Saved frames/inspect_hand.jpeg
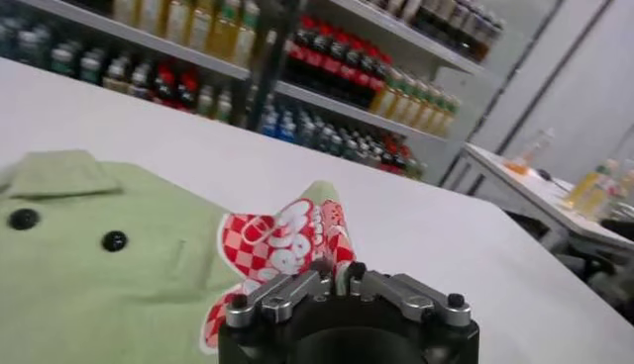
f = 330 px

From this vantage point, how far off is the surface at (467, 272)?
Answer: Its depth is about 0.463 m.
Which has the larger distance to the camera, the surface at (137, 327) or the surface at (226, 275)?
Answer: the surface at (226, 275)
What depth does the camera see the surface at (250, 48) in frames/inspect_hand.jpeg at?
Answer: Close to 1.146 m.
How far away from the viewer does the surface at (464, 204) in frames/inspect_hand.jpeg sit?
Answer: It's about 0.707 m away.
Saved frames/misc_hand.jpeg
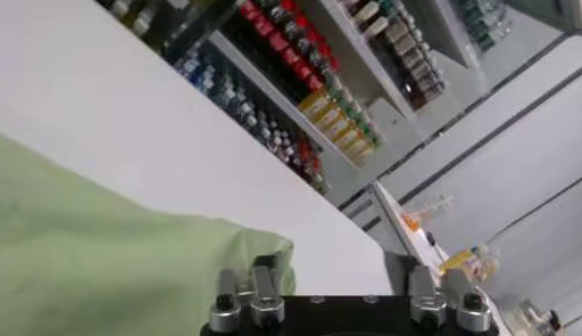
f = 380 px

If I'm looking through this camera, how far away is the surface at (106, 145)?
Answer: 0.326 m from the camera.
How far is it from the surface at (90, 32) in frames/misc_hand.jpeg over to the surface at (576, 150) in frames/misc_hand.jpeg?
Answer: They're about 3.540 m apart.
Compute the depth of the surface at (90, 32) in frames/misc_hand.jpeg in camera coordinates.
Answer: The camera is 0.419 m from the surface at (90, 32) in frames/misc_hand.jpeg.
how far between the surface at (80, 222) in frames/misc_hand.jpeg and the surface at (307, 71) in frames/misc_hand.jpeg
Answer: Just about 1.217 m.
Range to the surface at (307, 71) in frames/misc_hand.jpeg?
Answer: It's 1.385 m away.
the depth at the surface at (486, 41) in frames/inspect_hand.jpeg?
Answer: Depth: 1.400 m.
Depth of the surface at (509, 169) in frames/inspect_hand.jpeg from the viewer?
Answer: About 1.315 m.
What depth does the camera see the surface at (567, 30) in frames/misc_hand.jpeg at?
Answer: Around 1.459 m.
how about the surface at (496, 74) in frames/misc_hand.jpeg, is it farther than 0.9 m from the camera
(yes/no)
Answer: yes
